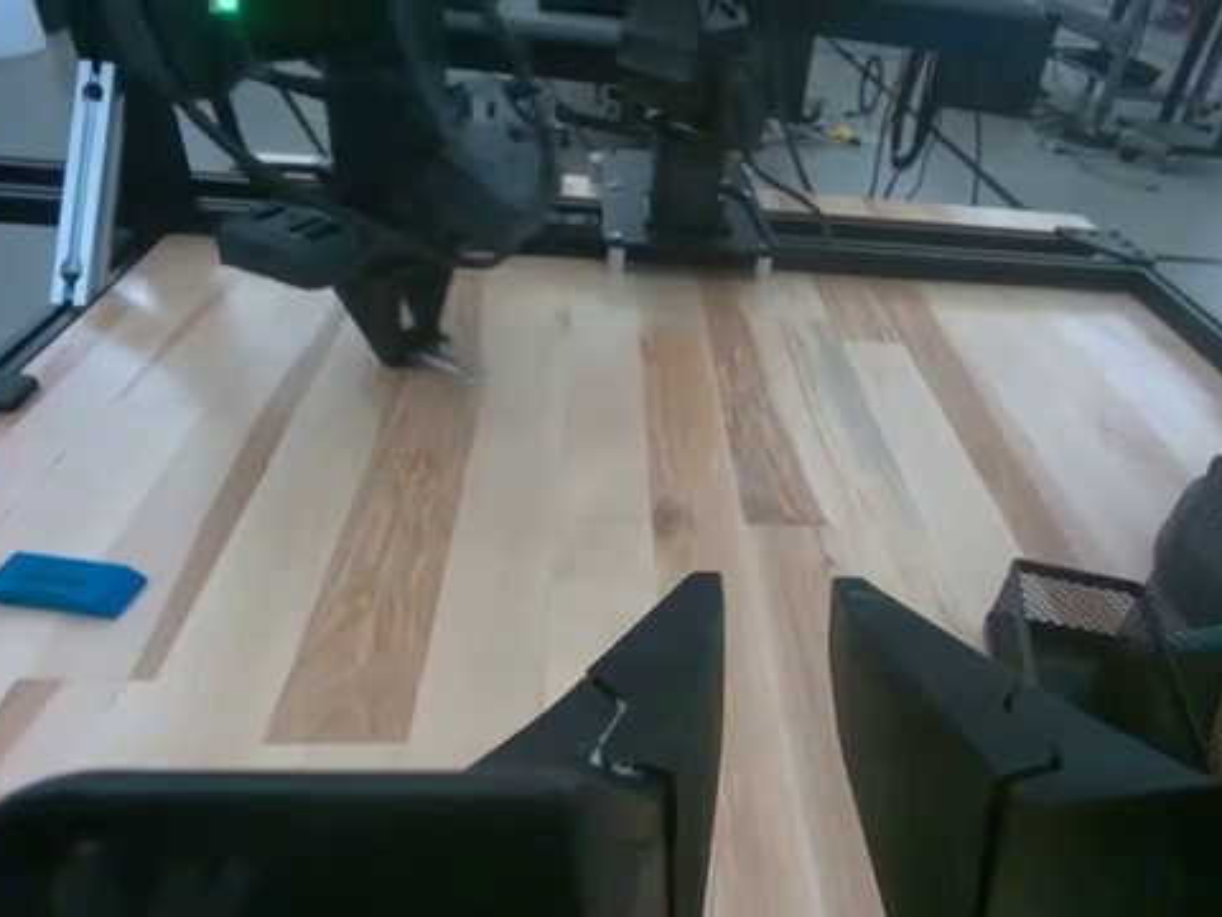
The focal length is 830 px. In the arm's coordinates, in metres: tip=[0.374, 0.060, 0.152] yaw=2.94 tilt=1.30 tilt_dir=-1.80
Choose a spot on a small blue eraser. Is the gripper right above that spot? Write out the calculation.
Small blue eraser: at (62, 584)
Going straight down, the gripper lands: below the picture
Gap right in the picture ≈ -0.230 m
Gap up in the picture ≈ 0.142 m
Picture right, in the arm's axes = (cos(yaw), sin(yaw)) = (cos(2.94), sin(2.94)) = (-0.980, 0.200)
Picture up, in the arm's axes = (-sin(yaw), cos(yaw)) = (-0.200, -0.980)
Move = gap right × picture right + gap up × picture up = -0.230 × (-0.980, 0.200) + 0.142 × (-0.200, -0.980) = (0.197, -0.185) m
New position = tip + move = (0.374, 0.060) + (0.197, -0.185) = (0.571, -0.125) m
Distance to move = √(0.197² + (-0.185)²) = 0.270 m
Lined up (within 0.02 m)? 0.270 ≥ 0.02, so no
